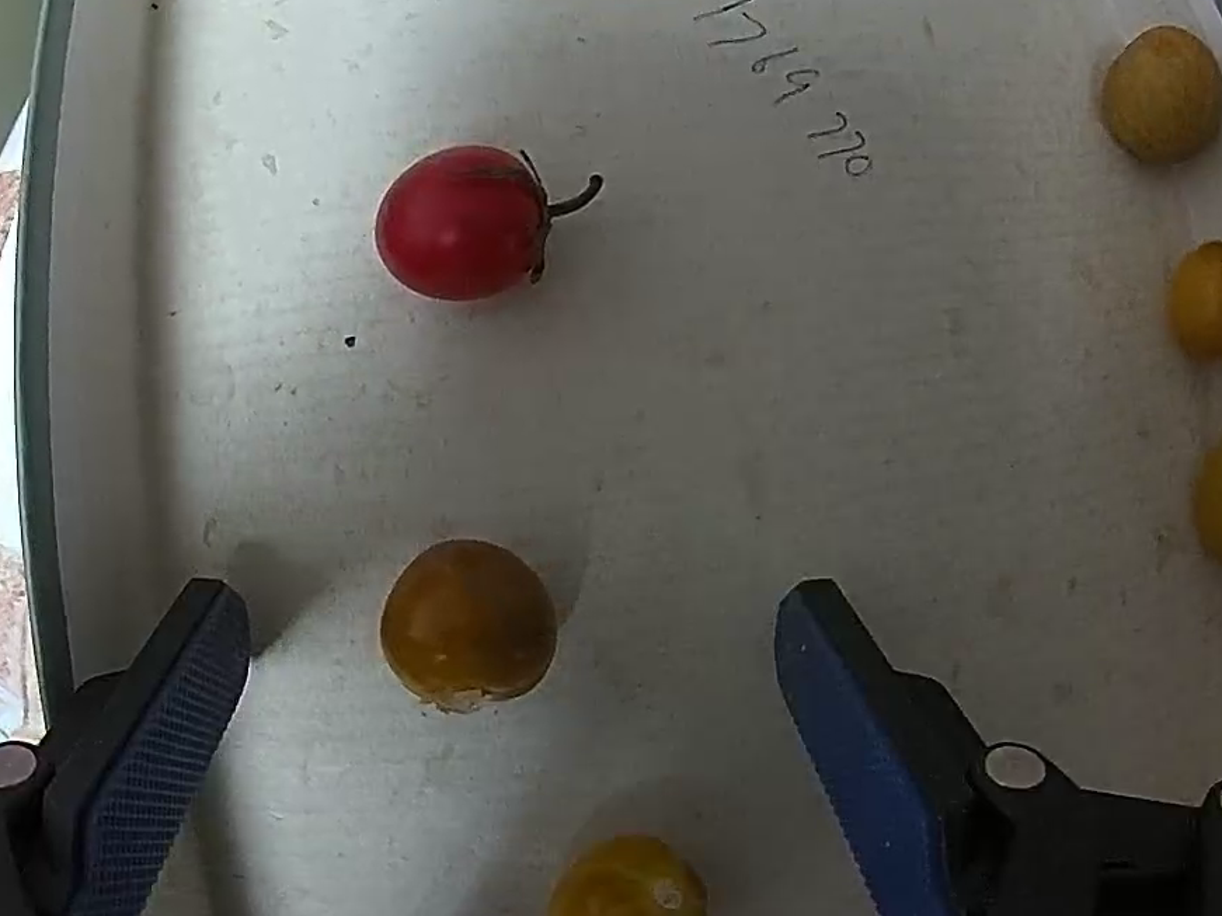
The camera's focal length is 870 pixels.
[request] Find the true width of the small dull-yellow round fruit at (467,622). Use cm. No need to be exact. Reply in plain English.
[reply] The small dull-yellow round fruit at (467,622) has a width of 2 centimetres.
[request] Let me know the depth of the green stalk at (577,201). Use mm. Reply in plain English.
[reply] The z-distance from the camera to the green stalk at (577,201) is 132 millimetres.
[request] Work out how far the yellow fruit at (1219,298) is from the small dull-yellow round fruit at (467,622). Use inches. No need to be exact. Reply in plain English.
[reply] Measured point to point, the yellow fruit at (1219,298) and the small dull-yellow round fruit at (467,622) are 6 inches apart.
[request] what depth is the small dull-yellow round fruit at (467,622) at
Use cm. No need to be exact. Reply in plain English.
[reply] From the lens, the small dull-yellow round fruit at (467,622) is about 10 centimetres away.
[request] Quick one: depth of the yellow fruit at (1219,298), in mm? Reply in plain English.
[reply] The depth of the yellow fruit at (1219,298) is 117 millimetres.
